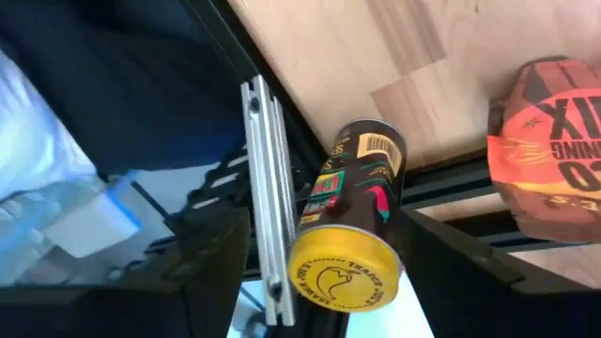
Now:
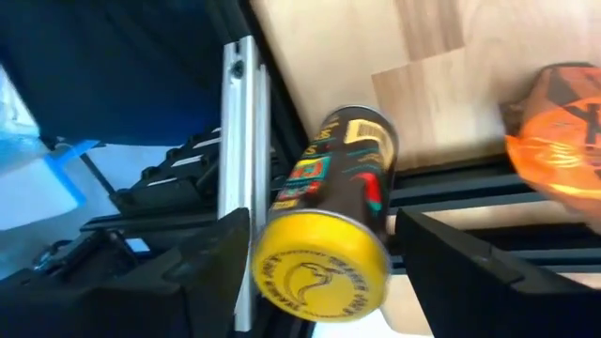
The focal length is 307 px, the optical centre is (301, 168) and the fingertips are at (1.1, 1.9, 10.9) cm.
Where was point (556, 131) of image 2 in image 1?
[528, 130]
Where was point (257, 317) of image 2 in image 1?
[299, 313]
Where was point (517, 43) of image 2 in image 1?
[495, 47]
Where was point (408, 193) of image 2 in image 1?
[417, 191]
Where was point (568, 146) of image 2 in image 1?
[536, 144]
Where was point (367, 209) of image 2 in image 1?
[377, 220]
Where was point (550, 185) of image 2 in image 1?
[514, 184]
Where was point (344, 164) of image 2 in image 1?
[357, 178]
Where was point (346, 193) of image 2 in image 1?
[359, 207]
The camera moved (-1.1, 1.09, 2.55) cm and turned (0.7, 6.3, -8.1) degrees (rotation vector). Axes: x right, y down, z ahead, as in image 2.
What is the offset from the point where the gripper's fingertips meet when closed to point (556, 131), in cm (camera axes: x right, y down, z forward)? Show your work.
Same point in image 1: (528, 130)
Lens distortion: small
With the camera's turn undone = (528, 130) rotated by (-0.7, -6.3, 8.1) degrees = (482, 164)
Shift in x = 482 − 556 = -74 px
Pixels from centre = 482 − 301 = 181 px
Depth = (focal length × move right − pixels from centre × move ahead) / shift = (307 × (-1.1) − 181 × 2.55) / (-74) = (-337.7 − 461.55) / (-74) = -799.25 / (-74) = 10.8 cm
Right of the camera = (x − centre x) × depth / focal length = (556 − 301) × 10.8 / 307 = 9.0 cm
Down from the camera = (y − centre y) × depth / focal length = (131 − 168) × 10.8 / 307 = -1.3 cm
From the fingertips = (right, down, depth) − fingertips = (9.0, -1.3, 10.8) − (1.1, 1.9, 10.9) = (7.9, -3.2, -0.1) cm
Between the fingers? no
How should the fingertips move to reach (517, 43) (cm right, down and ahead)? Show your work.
Same point in image 1: (495, 47)
Lens distortion: small
With the camera's turn undone = (495, 47) rotated by (-0.7, -6.3, 8.1) degrees = (464, 83)
Shift in x = 464 − 517 = -53 px
Pixels from centre = 464 − 301 = 163 px
Depth = (focal length × move right − pixels from centre × move ahead) / shift = (307 × (-1.1) − 163 × 2.55) / (-53) = (-337.7 − 415.65) / (-53) = -753.35 / (-53) = 14.2 cm
Right of the camera ≈ 10.2 cm
Down from the camera ≈ -5.9 cm
From the fingertips = (right, down, depth) − fingertips = (10.2, -5.9, 14.2) − (1.1, 1.9, 10.9) = (9.1, -7.8, 3.3) cm
Between the fingers? no
